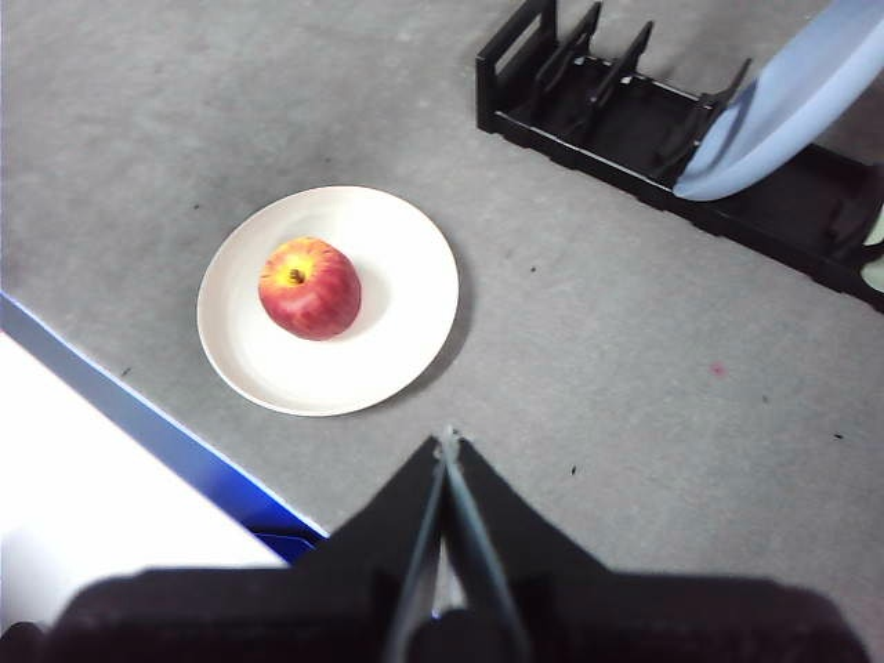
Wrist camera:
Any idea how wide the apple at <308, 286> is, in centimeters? 7.3 cm
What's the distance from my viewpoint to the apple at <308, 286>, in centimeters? Roughly 43.3 cm.
